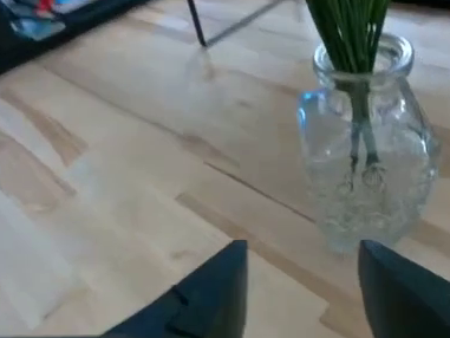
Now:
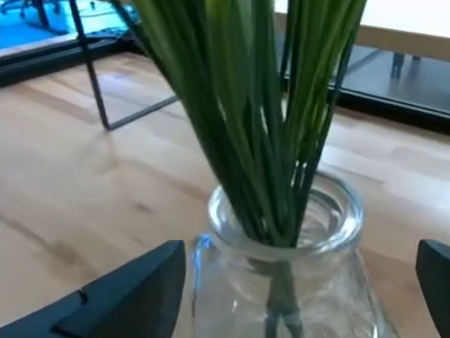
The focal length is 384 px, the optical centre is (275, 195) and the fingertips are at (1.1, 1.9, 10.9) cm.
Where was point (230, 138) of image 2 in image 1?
[329, 5]
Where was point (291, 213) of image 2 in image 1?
[366, 58]
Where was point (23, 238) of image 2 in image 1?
[160, 131]
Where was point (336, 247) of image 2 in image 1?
[395, 71]
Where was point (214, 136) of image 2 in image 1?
[317, 6]
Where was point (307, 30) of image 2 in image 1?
out of view
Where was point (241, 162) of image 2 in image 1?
[336, 22]
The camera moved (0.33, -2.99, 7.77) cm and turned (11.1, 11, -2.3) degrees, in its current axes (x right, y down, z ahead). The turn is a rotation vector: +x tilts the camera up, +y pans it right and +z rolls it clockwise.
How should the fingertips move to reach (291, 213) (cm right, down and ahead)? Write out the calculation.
In image 1: (366, 58)
Lens distortion: small
Without the rotation = (366, 58) rotated by (-11.1, -11, 2.3) degrees = (292, 142)
Shift in y = 142 - 213 = -71 px
Pixels from centre = 142 - 195 = -53 px
Depth = (focal length · move down - pixels from centre · move ahead) / shift = (384 · (-2.99) - (-53) · 7.77) / (-71) = (-1148.16 - (-411.81)) / (-71) = -736.35 / (-71) = 10.4 cm
Right of the camera = (x - centre x) · depth / focal length = (291 - 275) · 10.4 / 384 = 0.4 cm
Down from the camera = (y - centre y) · depth / focal length = (213 - 195) · 10.4 / 384 = 0.5 cm
From the fingertips = (right, down, depth) - fingertips = (0.4, 0.5, 10.4) - (1.1, 1.9, 10.9) = (-0.7, -1.4, -0.5) cm
Is that point where the fingertips would close? maybe
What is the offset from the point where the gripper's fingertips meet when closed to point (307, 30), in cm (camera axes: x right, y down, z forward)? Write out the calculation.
In image 1: out of view, so can't triangulate
Estimated depth ≈ 8.9 cm
Right of the camera = (x - centre x) · depth / focal length = (307 - 275) · 8.9 / 384 = 0.7 cm
Down from the camera = (y - centre y) · depth / focal length = (30 - 195) · 8.9 / 384 = -3.8 cm
From the fingertips = (right, down, depth) - fingertips = (0.7, -3.8, 8.9) - (1.1, 1.9, 10.9) = (-0.4, -5.7, -2.0) cm
Is that point where the fingertips would close? no
